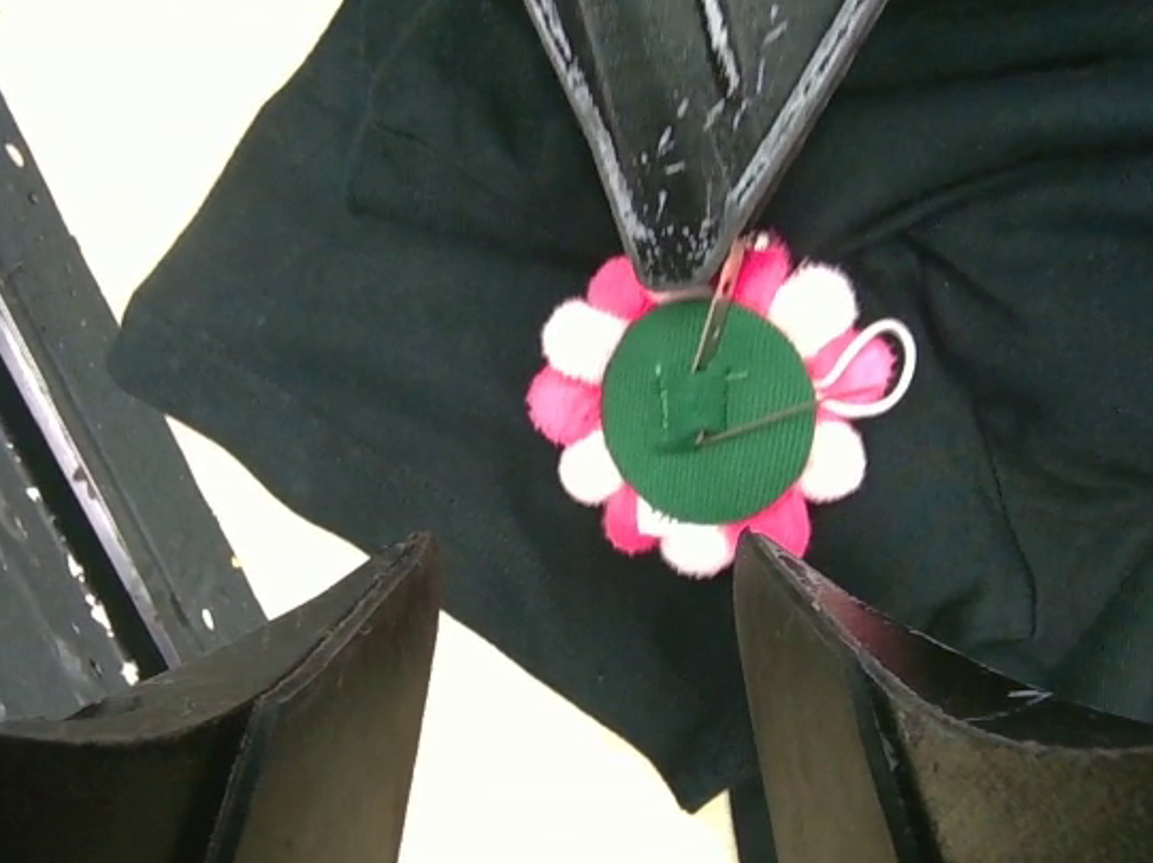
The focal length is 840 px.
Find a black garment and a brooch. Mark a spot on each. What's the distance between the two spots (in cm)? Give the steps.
Black garment: pixel (1028, 171), depth: about 13.6 cm
Brooch: pixel (700, 412), depth: about 15.4 cm
Gap in the image plane: about 6.4 cm
Depth gap = 15.4 - 13.6 = 1.8 cm
Total distance = sqrt(gap in the image plane^2 + depth gap^2) = sqrt(6.4^2 + 1.8^2) = 6.6 cm
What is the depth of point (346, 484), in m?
0.20
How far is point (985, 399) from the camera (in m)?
0.15
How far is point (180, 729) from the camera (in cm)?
6.3
